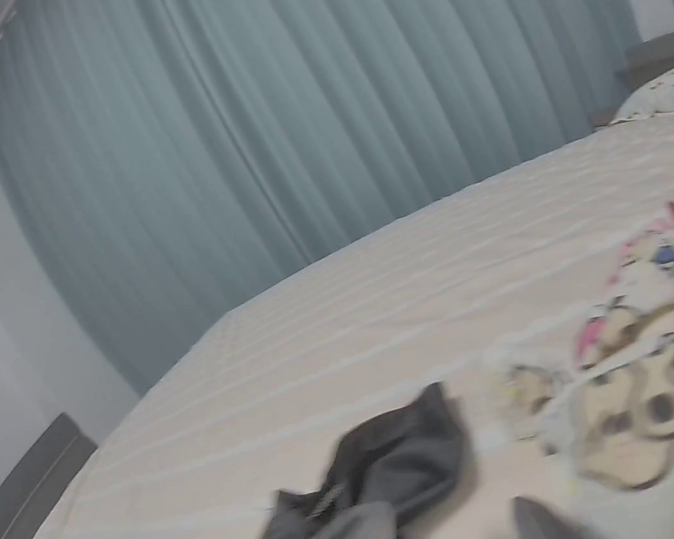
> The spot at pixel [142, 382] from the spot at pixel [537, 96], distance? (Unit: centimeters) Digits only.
270.5
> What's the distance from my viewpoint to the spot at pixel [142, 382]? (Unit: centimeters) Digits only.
212.9
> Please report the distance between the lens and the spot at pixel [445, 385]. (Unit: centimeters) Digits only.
20.6
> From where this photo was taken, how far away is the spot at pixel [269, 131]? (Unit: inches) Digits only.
55.0
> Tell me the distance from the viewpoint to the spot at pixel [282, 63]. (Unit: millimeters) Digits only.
1295
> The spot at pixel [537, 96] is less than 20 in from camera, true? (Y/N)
N
